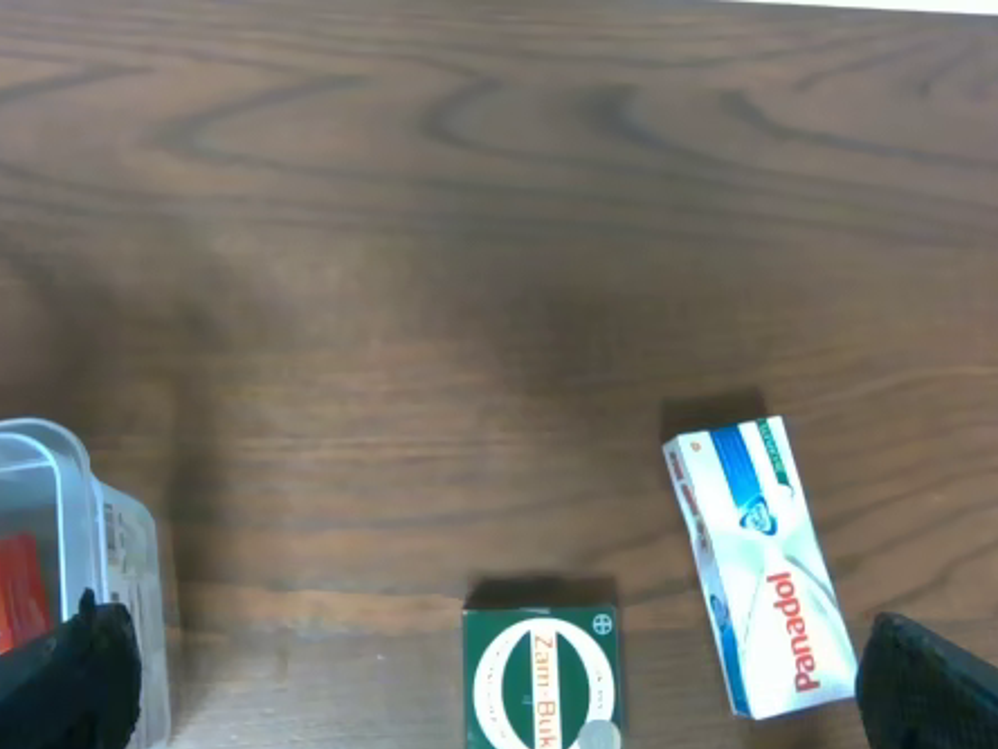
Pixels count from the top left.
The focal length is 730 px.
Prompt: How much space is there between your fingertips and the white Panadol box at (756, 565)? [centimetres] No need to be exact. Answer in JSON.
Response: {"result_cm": 24}

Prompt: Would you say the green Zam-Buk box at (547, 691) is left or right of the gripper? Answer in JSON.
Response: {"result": "right"}

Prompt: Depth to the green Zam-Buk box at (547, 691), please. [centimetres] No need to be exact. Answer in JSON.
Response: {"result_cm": 29}

